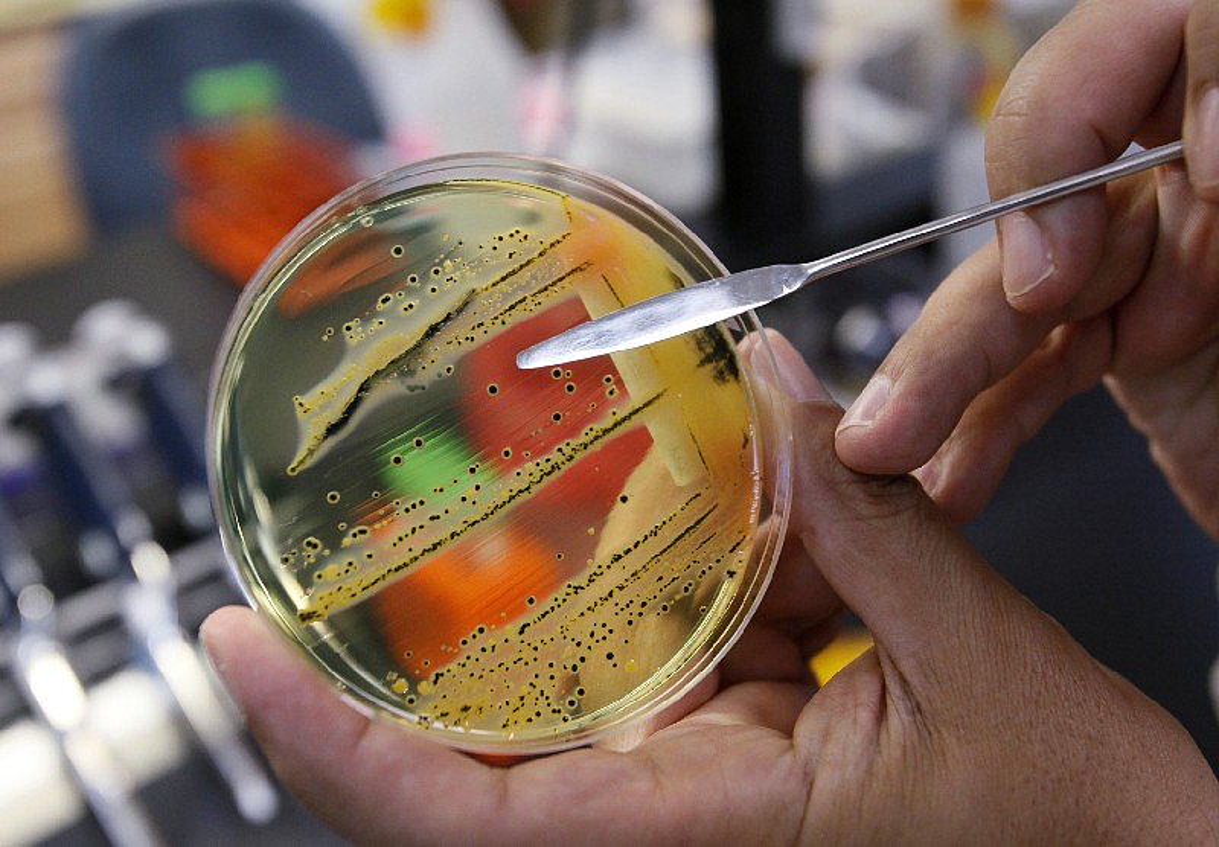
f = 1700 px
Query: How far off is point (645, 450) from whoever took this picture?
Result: 10.7 inches
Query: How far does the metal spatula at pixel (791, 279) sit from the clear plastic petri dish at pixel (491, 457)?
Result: 2.2 inches
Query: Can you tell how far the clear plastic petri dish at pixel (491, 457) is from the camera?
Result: 10.6 inches
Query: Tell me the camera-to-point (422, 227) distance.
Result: 10.7 inches
